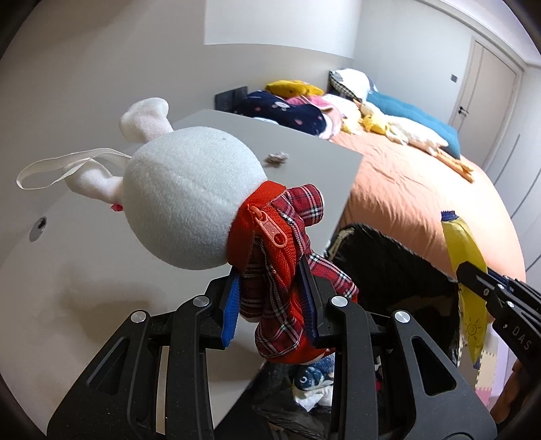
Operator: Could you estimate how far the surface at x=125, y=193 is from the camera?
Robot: Approximately 91 millimetres
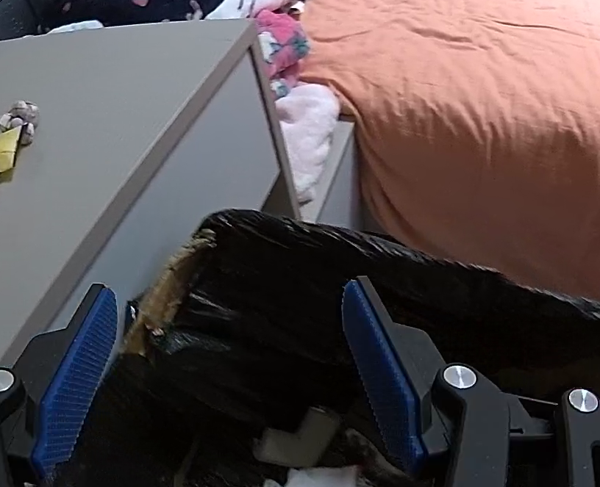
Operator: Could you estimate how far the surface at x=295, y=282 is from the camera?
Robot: Approximately 308 millimetres
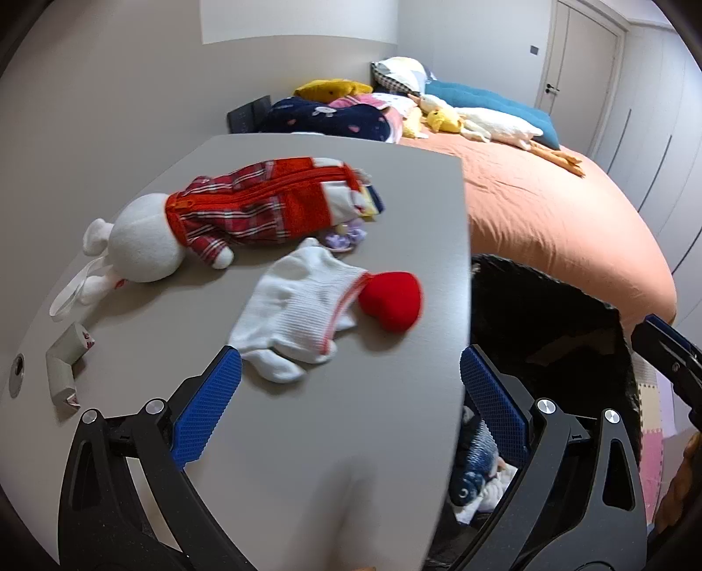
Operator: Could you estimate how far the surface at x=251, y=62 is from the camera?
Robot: Approximately 465 millimetres
